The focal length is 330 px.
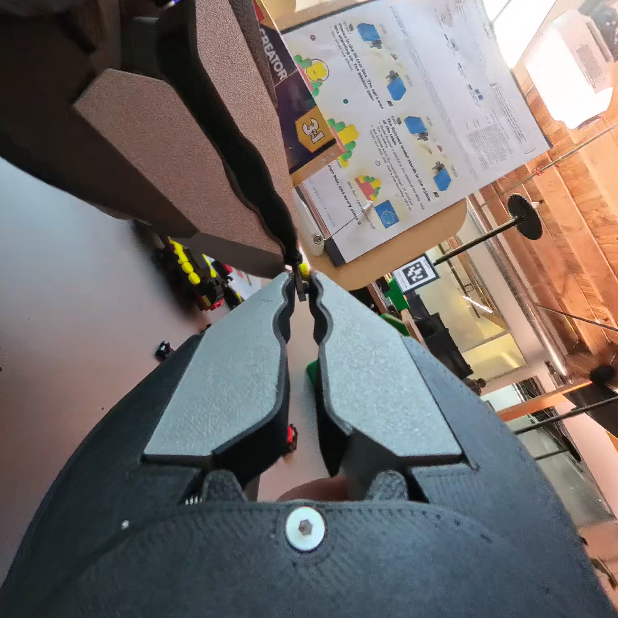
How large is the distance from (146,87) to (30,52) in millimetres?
23

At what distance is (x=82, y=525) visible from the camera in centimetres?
5.3

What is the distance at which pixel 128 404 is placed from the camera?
7.4cm

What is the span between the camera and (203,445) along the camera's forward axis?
65 millimetres

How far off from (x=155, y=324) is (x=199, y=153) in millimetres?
120

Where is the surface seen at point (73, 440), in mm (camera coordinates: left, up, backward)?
(89, -49, -121)

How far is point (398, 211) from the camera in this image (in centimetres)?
42.3

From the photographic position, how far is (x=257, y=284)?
1.111 ft

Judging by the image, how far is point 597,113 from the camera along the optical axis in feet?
8.158

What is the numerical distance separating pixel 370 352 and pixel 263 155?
3.15 inches

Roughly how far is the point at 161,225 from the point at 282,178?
56mm

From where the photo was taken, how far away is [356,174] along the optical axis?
0.411 meters

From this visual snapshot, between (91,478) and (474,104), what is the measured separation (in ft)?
1.993

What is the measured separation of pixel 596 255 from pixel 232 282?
20.188 feet

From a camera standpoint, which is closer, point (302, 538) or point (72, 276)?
point (302, 538)

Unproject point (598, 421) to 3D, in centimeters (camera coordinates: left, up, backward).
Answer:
(-436.4, -168.7, -506.3)

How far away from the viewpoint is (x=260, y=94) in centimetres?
11.2

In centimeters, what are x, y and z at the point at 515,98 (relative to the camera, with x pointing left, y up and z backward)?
(-33.0, 34.0, -52.7)

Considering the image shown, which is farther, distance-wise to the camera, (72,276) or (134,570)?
(72,276)

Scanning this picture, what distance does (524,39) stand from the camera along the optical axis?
4885 millimetres
